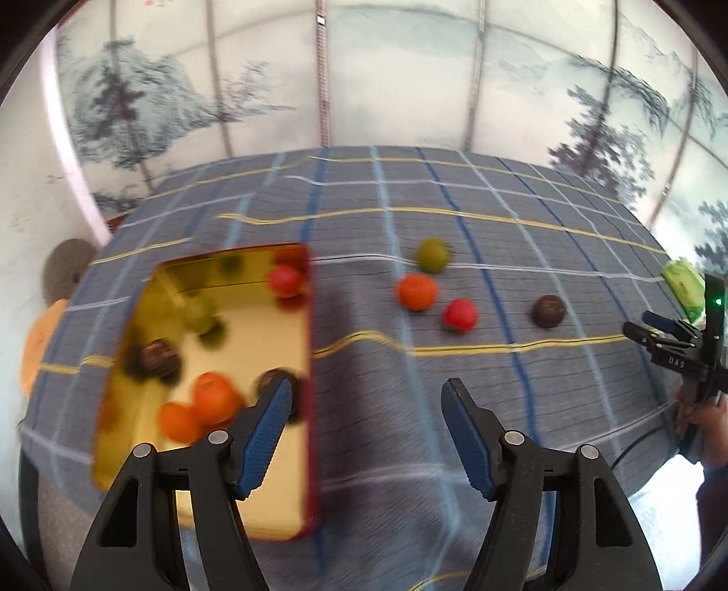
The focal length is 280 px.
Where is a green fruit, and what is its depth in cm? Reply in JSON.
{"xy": [432, 255], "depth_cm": 27.6}
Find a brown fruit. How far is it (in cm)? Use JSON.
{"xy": [549, 310], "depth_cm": 23.7}
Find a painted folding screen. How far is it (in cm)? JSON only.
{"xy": [364, 68], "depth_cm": 62.6}
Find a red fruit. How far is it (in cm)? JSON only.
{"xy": [461, 315], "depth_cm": 23.0}
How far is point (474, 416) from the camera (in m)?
0.082
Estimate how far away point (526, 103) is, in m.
0.639
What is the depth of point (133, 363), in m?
0.189
